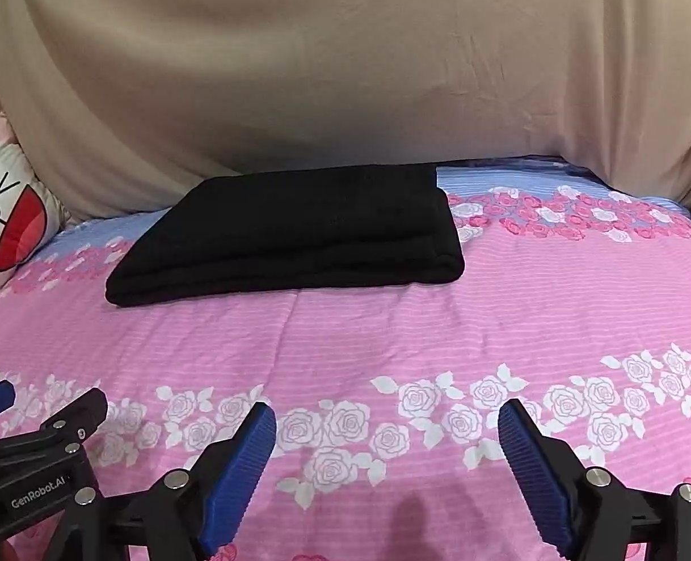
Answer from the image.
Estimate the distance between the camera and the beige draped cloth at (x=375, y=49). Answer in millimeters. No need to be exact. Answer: 327 millimeters
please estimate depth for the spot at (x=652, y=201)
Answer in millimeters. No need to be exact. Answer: 377 millimeters
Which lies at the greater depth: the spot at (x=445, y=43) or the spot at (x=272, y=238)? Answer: The spot at (x=445, y=43)
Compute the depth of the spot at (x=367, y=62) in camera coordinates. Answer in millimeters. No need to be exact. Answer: 338 millimeters
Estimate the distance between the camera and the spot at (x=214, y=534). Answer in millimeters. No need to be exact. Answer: 59 millimeters
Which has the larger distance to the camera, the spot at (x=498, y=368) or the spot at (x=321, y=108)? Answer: The spot at (x=321, y=108)
